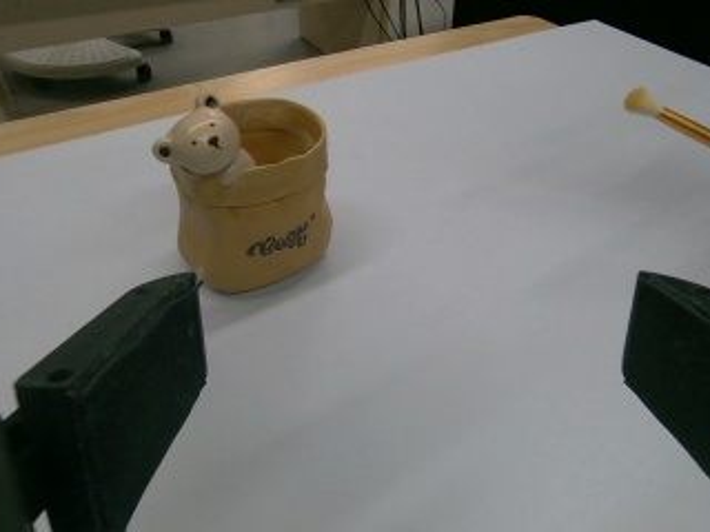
In this photo, of the surface at (87, 89) and the tan sack-shaped cup near (254, 200), the more distant one is the surface at (87, 89).
Taking depth into account, the tan sack-shaped cup near (254, 200) and the surface at (276, 85) are thirty centimetres apart.
The surface at (78, 495) is at a depth of six centimetres.
Measured from the camera, the surface at (276, 85) is forty-eight centimetres away.
